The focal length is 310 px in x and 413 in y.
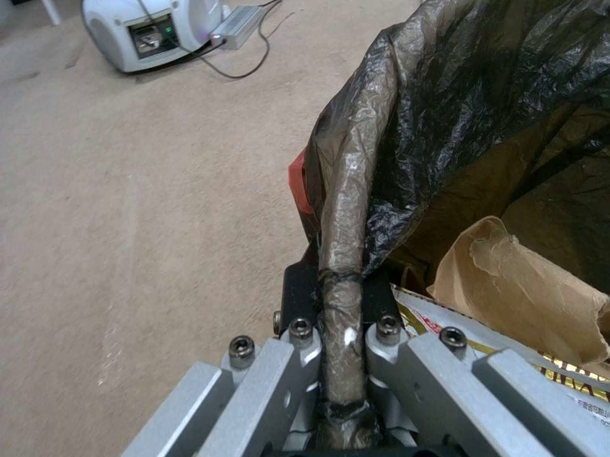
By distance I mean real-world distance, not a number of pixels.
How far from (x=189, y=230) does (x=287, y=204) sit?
0.812 ft

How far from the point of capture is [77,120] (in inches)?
44.61

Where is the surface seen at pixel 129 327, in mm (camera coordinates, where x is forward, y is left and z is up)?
(638, 363, -153)

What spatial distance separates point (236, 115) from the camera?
101.0cm

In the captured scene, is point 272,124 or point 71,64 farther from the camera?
point 71,64

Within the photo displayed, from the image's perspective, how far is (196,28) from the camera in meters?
1.23

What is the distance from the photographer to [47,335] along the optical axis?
0.65m

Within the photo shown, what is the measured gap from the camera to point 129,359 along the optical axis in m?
0.60

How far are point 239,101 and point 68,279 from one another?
626 millimetres

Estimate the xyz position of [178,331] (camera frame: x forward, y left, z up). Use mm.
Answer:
(622, 254, -154)

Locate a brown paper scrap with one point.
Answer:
(521, 298)

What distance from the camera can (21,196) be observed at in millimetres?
931

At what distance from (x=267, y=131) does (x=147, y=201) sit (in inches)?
14.58

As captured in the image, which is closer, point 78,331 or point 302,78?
point 78,331

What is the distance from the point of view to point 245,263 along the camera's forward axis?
694mm

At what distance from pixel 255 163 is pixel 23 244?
63.1 cm

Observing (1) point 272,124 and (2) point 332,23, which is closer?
(1) point 272,124

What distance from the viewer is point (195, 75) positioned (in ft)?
3.90
